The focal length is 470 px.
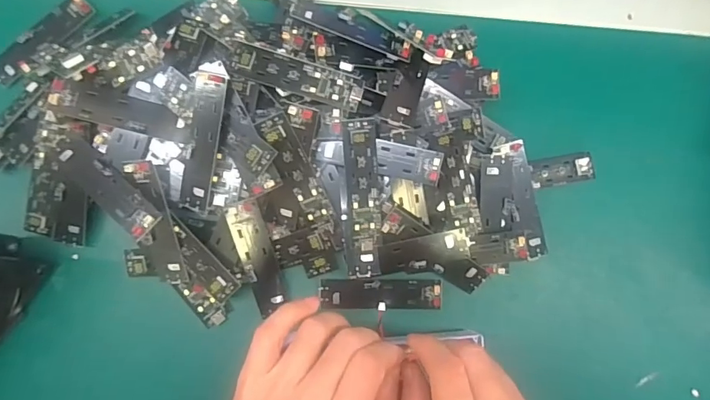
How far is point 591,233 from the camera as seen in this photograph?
0.371m

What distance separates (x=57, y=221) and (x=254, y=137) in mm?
168

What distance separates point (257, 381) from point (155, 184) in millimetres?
146

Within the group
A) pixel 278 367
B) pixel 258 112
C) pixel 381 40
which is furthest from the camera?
pixel 381 40

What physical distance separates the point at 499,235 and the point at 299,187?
0.152m

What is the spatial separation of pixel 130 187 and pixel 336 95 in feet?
0.499

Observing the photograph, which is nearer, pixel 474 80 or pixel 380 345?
pixel 380 345

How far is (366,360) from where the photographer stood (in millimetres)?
264

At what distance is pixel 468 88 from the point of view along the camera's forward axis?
35.4cm

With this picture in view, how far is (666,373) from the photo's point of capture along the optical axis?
35.8 centimetres

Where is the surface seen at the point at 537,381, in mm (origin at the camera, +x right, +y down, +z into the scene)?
(140, 139, 358)

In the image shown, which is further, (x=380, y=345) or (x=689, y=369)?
(x=689, y=369)

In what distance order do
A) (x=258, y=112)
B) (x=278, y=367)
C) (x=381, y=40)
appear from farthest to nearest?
1. (x=381, y=40)
2. (x=258, y=112)
3. (x=278, y=367)

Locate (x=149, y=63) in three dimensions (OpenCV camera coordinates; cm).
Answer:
(-13.5, -9.0, 31.0)

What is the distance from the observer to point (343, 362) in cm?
26.5

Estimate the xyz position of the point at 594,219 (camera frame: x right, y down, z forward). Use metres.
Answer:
(0.191, 0.015, 0.371)

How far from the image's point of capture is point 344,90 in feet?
1.049

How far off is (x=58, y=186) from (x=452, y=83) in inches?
11.85

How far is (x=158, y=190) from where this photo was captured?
1.046ft

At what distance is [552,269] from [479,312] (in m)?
0.068

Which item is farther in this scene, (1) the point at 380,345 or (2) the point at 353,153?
(2) the point at 353,153

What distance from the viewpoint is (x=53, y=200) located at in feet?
1.140

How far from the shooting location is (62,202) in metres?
0.346
